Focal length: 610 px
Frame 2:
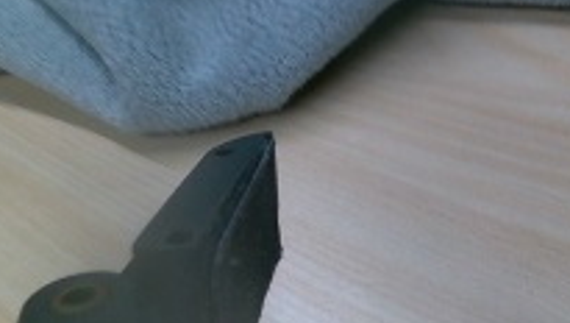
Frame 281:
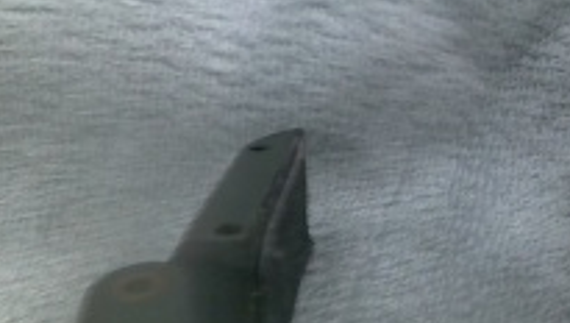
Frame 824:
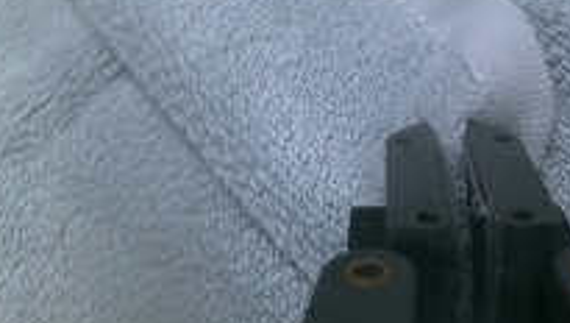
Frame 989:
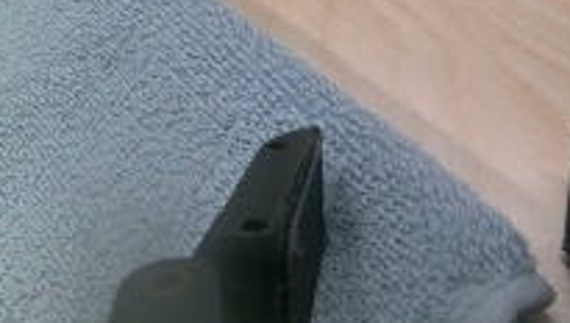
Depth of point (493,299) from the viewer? approx. 89 millimetres
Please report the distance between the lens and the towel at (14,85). approx. 182 millimetres
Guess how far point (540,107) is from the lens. approx. 121 millimetres
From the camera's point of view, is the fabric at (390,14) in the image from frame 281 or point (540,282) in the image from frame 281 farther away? the fabric at (390,14) in the image from frame 281
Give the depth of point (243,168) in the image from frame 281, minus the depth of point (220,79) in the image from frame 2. -102 millimetres
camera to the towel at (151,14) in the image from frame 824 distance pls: approx. 168 millimetres
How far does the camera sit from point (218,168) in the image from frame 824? approx. 131 millimetres
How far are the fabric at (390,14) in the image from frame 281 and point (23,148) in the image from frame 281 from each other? approx. 82 millimetres
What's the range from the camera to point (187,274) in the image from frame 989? approx. 73 millimetres
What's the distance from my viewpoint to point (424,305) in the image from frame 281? approx. 94 millimetres
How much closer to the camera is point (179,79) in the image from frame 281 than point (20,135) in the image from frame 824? 38 millimetres
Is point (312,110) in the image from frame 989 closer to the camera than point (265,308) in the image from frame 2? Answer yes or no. yes
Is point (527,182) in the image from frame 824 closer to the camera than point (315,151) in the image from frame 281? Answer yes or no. yes
